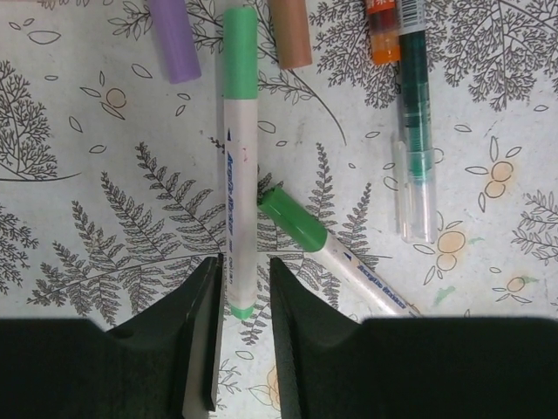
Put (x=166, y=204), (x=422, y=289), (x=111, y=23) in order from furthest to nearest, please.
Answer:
(x=422, y=289), (x=166, y=204), (x=111, y=23)

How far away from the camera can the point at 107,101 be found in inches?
5.47

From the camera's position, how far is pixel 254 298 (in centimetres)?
16.1

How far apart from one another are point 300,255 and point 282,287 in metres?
0.064

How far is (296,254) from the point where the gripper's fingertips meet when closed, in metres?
0.029

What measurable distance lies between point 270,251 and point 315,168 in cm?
4.1

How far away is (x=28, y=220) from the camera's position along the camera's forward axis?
148 mm

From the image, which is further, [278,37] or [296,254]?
[296,254]

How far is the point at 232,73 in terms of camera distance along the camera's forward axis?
0.132 m

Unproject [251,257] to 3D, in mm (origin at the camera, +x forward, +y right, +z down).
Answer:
(154, -12, 20)

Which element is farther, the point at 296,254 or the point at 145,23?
the point at 296,254

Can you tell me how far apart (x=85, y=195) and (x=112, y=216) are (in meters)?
0.013

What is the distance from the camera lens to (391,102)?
0.502 feet

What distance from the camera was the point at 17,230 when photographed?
0.488 ft

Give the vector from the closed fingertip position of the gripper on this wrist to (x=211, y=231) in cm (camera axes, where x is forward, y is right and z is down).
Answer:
(1.1, -1.5, -1.1)

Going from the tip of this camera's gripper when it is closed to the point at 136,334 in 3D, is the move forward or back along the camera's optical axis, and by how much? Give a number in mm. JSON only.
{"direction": "back", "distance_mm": 110}

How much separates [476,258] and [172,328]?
0.508 feet

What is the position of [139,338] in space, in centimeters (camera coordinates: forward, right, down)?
(3.9, -1.5, 1.4)

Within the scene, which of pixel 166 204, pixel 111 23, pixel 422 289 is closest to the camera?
pixel 111 23

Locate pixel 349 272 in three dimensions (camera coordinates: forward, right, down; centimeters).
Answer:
(16.1, 2.9, 2.7)

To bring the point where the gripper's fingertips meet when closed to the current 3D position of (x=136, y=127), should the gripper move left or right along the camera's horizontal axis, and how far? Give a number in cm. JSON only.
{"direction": "left", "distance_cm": 4.2}

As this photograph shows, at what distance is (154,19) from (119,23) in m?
0.016

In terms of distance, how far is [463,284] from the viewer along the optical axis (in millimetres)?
184

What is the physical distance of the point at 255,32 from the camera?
13.2cm

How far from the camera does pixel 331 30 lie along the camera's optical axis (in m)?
0.142

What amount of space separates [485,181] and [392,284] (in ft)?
0.198
